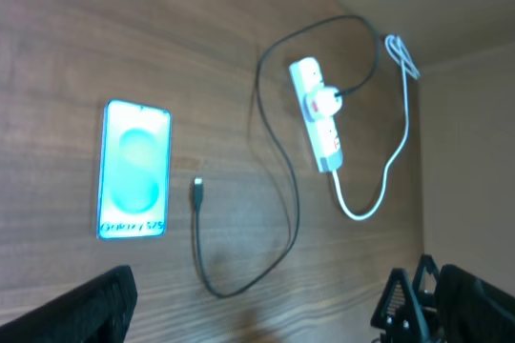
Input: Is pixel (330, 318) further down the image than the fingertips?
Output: Yes.
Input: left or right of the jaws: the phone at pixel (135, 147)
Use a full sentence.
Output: Relative to the gripper, the phone at pixel (135, 147) is on the left.
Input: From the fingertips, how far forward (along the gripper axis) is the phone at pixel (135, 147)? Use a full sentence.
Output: Along the gripper's pointing direction, the phone at pixel (135, 147) lies ahead of the fingertips by 24.6 centimetres.
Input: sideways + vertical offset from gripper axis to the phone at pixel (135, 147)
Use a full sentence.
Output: It's 16.7 centimetres to the left and 5.2 centimetres down in the gripper's frame.
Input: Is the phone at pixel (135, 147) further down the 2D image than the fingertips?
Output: No.
